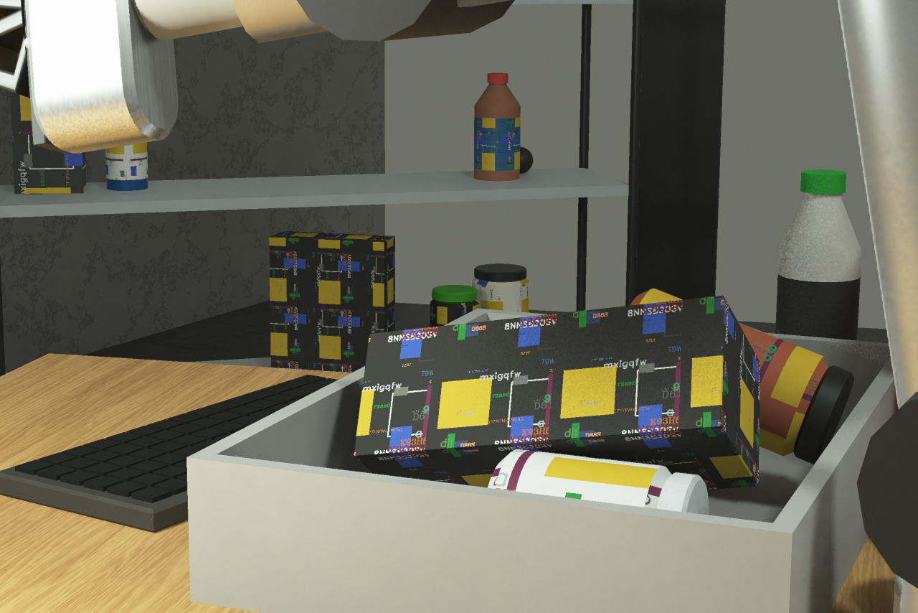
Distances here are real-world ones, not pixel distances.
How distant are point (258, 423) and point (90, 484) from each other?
0.146 meters

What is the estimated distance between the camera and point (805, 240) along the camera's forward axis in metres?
1.192

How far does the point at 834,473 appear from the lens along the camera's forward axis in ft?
2.834

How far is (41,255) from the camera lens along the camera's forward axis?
4.876 metres

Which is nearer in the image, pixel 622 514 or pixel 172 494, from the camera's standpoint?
pixel 622 514

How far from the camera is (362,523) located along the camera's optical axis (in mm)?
847

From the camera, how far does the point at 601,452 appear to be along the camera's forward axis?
0.933 metres

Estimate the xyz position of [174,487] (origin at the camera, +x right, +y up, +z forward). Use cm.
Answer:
(-16.4, -10.4, 102.1)

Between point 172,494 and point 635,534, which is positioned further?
point 172,494

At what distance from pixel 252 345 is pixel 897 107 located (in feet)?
15.373

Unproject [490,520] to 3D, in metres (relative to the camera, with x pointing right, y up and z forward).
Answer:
(0.014, -0.099, 0.822)

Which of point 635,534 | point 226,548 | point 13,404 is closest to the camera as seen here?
point 635,534

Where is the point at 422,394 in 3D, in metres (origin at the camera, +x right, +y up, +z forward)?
(-0.020, -0.048, 0.968)

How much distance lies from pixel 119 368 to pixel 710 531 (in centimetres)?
70.6

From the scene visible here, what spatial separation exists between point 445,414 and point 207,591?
16.1cm

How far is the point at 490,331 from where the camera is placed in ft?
3.186

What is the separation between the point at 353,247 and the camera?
8.107 ft

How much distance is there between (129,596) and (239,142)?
4.808 m

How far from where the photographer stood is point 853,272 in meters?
1.194

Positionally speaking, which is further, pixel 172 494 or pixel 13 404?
pixel 13 404

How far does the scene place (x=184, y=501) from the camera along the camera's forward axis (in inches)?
39.83

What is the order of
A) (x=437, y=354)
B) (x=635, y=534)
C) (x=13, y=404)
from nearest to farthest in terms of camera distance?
1. (x=635, y=534)
2. (x=437, y=354)
3. (x=13, y=404)

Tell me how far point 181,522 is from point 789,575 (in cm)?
38.6
